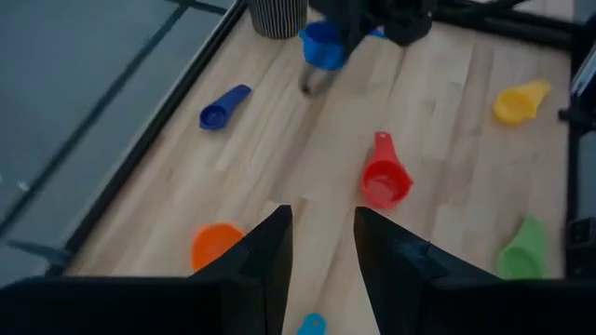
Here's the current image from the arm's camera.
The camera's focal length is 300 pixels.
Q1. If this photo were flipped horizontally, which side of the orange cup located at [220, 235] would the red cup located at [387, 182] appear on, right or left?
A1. left

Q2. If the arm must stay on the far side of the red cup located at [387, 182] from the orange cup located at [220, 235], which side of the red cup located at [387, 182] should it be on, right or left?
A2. right

